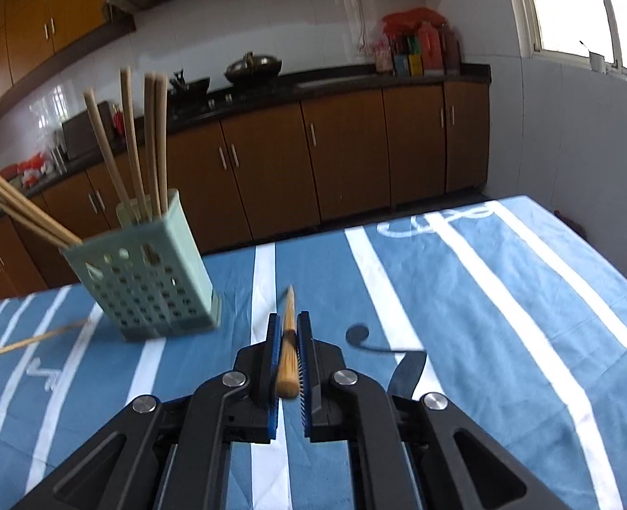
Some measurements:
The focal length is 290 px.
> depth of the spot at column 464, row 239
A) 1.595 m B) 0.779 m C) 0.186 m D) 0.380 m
D)
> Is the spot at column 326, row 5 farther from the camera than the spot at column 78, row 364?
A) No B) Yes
B)
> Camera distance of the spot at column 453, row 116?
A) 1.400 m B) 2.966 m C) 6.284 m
A)
